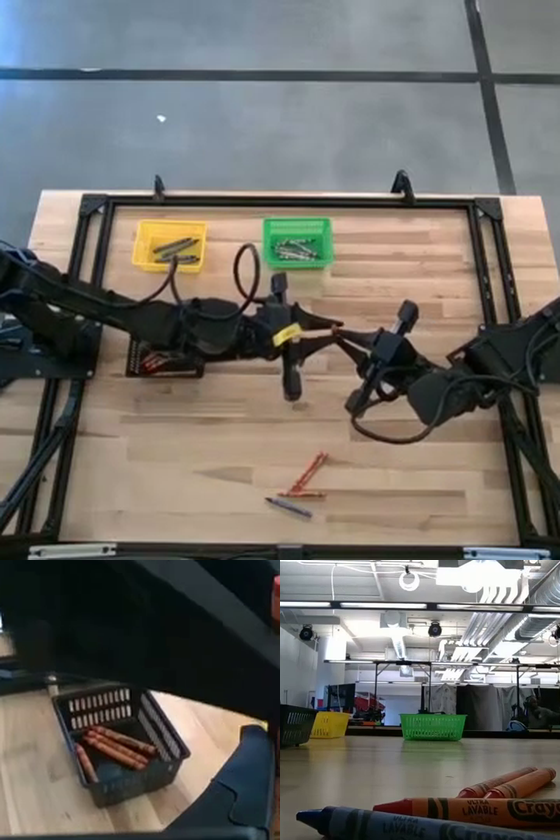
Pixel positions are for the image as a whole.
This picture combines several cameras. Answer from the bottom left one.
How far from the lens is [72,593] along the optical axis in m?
0.109

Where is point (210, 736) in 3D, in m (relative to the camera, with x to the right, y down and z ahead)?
(0.093, 0.048, 0.556)

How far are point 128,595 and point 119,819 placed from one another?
1.292 feet

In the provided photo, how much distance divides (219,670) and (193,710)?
0.524 meters

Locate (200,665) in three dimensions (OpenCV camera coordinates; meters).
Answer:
(0.012, -0.007, 0.087)

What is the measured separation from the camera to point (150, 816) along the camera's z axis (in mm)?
461

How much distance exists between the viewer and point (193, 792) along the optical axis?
48.3cm

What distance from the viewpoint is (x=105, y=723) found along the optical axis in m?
0.571

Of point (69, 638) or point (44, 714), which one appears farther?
point (44, 714)

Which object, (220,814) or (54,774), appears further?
(54,774)

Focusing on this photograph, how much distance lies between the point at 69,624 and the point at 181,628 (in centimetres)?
3.8

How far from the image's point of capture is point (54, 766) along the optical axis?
52.5 cm

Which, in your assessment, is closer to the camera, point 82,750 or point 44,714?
point 82,750

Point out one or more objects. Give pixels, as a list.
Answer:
- black mesh bin (116, 745)

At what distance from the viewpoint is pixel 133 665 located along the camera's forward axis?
0.339 feet

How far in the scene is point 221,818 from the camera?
62mm

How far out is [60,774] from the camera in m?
0.516

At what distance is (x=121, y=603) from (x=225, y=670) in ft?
0.101
